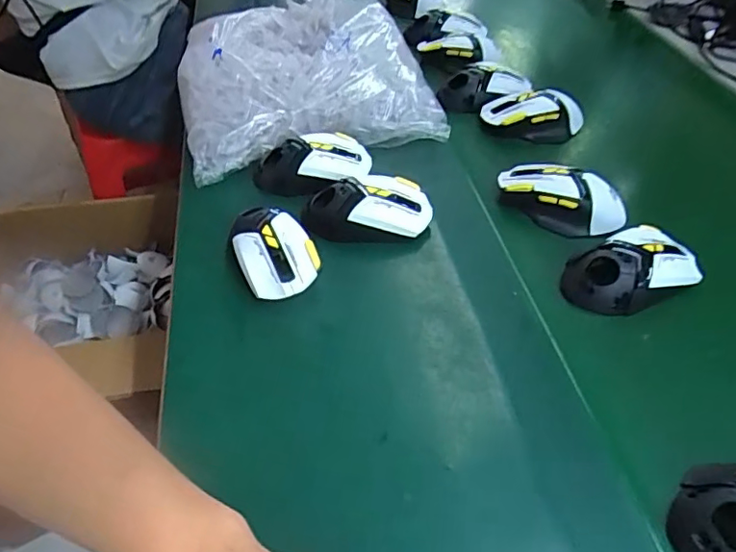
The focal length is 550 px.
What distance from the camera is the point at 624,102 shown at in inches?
42.37

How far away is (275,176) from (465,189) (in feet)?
0.639

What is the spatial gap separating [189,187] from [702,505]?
501 millimetres

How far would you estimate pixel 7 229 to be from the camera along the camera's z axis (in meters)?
1.054

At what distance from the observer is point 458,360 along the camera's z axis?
42.5cm

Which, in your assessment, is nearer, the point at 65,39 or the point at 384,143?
the point at 384,143

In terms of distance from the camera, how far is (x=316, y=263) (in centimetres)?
46.3

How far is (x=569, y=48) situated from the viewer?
1.061m

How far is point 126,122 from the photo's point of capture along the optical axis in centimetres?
106.9

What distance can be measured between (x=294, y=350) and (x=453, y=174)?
0.902ft

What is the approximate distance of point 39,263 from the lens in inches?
40.48

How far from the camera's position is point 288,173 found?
1.831ft

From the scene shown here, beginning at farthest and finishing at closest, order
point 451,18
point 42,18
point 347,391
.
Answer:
point 42,18 > point 451,18 > point 347,391

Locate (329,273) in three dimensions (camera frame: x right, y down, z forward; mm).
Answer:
(-34, -2, 483)

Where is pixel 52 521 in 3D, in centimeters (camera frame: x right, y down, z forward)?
(-16.5, 12.8, 28.1)

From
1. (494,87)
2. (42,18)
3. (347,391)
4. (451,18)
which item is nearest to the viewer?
(347,391)

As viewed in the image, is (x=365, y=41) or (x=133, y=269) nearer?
(x=365, y=41)

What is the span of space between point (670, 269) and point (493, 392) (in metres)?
0.193

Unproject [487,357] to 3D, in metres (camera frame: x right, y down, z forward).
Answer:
(0.090, 0.062, 0.425)

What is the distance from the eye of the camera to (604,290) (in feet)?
1.516

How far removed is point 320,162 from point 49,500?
37.5cm

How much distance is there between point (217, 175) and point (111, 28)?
2.091 ft

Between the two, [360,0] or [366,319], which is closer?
[366,319]
